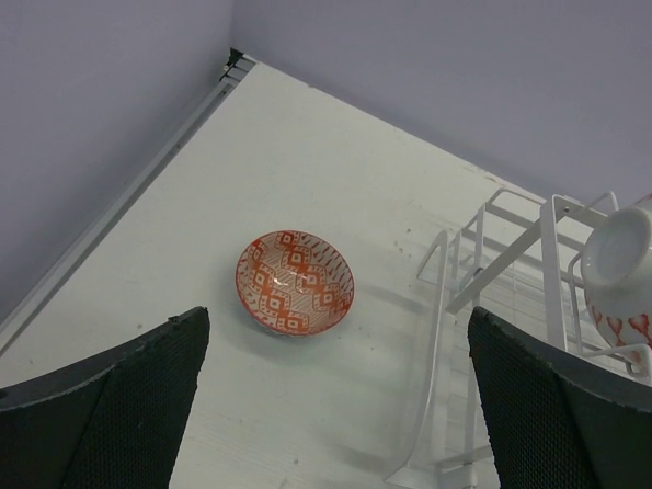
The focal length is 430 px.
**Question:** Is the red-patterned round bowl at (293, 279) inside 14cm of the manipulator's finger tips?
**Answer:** No.

